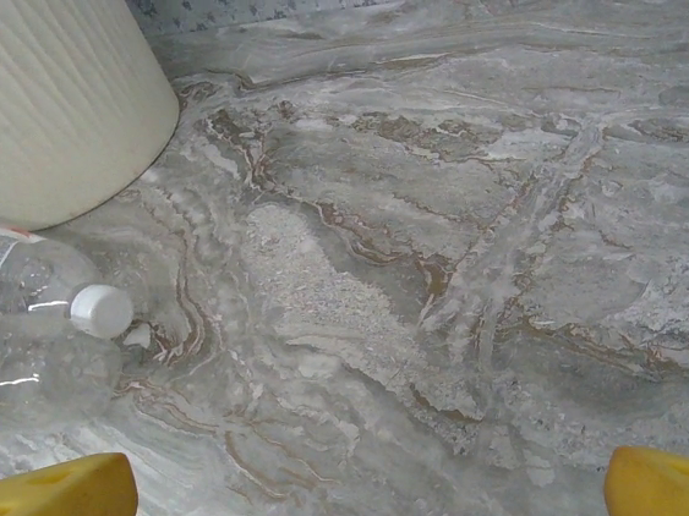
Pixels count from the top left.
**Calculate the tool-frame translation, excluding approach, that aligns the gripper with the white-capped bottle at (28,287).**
21.1 centimeters left, then 5.1 centimeters down

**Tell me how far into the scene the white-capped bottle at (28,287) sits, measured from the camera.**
29.6 centimeters

